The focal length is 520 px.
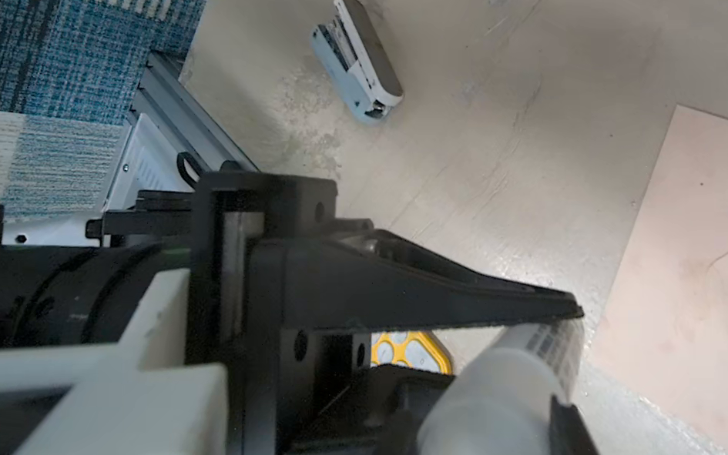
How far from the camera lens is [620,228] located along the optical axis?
30.2 cm

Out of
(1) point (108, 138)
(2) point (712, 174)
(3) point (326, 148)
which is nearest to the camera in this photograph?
(2) point (712, 174)

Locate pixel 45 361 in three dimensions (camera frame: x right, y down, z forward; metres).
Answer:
(-0.049, 0.019, 0.101)

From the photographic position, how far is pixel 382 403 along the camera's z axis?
165 mm

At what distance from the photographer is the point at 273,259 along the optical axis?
5.90 inches

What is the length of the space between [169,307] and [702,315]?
0.894 feet

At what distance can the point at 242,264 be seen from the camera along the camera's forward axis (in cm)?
15.8

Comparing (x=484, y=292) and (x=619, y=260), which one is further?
(x=619, y=260)

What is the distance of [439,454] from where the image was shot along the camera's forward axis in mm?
94

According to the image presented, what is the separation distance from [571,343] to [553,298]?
1.5cm

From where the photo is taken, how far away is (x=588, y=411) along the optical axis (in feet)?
1.061

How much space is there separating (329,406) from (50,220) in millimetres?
711

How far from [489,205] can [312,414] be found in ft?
0.779

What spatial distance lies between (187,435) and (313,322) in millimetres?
69

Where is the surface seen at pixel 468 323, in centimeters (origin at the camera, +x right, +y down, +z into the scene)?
(3.0, 2.5, 14.6)

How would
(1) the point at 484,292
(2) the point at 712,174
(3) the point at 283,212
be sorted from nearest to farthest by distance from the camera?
(1) the point at 484,292
(3) the point at 283,212
(2) the point at 712,174

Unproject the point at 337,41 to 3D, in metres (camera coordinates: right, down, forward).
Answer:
(-0.020, -0.146, 0.439)

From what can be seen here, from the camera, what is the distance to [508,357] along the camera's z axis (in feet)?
0.341

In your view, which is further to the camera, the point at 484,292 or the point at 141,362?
the point at 484,292

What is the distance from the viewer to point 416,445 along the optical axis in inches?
3.61

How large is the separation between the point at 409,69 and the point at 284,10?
6.94 inches

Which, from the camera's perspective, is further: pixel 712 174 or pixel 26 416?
pixel 712 174

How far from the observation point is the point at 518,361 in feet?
0.336
